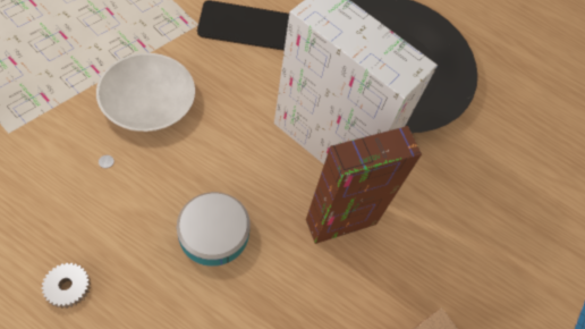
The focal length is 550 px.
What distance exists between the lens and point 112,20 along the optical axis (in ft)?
2.679

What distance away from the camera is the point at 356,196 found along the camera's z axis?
584 millimetres

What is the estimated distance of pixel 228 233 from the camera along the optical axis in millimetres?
647

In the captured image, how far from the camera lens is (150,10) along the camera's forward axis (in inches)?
32.80

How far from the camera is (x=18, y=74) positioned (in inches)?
29.85

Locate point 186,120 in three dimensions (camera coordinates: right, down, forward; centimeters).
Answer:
(-14.1, -5.9, 75.2)

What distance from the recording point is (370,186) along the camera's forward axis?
22.45 inches

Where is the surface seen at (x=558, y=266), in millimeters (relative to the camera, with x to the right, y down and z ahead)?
(357, 136, 708)

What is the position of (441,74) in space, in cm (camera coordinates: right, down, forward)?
(23.2, -14.0, 83.2)

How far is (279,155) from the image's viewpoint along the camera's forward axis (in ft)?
2.434

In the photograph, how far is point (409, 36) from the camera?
86.2cm

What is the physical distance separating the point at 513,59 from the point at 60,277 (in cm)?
72.6

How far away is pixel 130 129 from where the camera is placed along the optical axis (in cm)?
70.5
